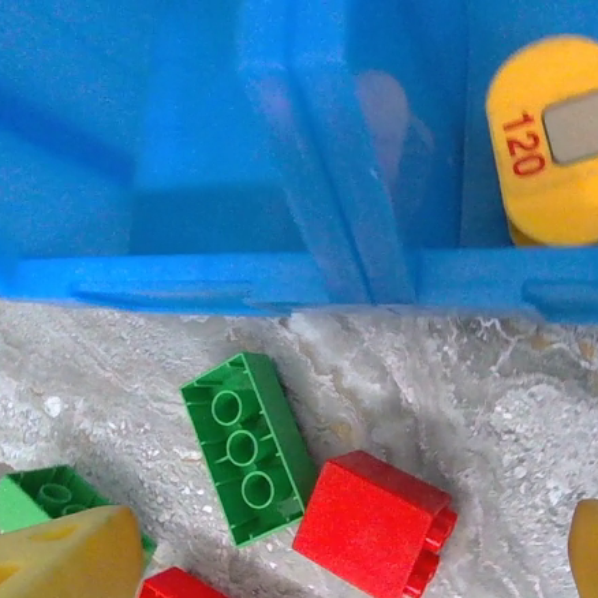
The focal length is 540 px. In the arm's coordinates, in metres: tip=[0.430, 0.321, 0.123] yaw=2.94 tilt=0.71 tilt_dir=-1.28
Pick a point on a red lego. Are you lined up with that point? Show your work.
Red lego: pixel (373, 527)
Where the gripper would land if lowered straight down: (464, 473)
Offset right in the image ≈ -0.023 m
Offset up in the image ≈ -0.014 m
Image right, in the arm's axes = (cos(yaw), sin(yaw)) = (cos(2.94), sin(2.94)) = (-0.980, 0.200)
Image up, in the arm's axes = (-sin(yaw), cos(yaw)) = (-0.200, -0.980)
Move = offset right × image right + offset up × image up = -0.023 × (-0.980, 0.200) + (-0.014) × (-0.200, -0.980) = (0.025, 0.009) m
New position = tip + move = (0.430, 0.321) + (0.025, 0.009) = (0.455, 0.330) m
Distance to move = √(0.025² + 0.009²) = 0.027 m
Lined up (within 0.02 m)? 0.027 ≥ 0.02, so no
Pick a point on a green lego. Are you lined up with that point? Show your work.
Green lego: pixel (246, 445)
Where the gripper would land if lowered straight down: (464, 473)
Offset right in the image ≈ -0.079 m
Offset up in the image ≈ 0.010 m
Image right, in the arm's axes = (cos(yaw), sin(yaw)) = (cos(2.94), sin(2.94)) = (-0.980, 0.200)
Image up, in the arm's axes = (-sin(yaw), cos(yaw)) = (-0.200, -0.980)
Move = offset right × image right + offset up × image up = -0.079 × (-0.980, 0.200) + 0.010 × (-0.200, -0.980) = (0.075, -0.026) m
New position = tip + move = (0.430, 0.321) + (0.075, -0.026) = (0.505, 0.295) m
Distance to move = √(0.075² + (-0.026)²) = 0.079 m
Lined up (within 0.02 m)? 0.079 ≥ 0.02, so no
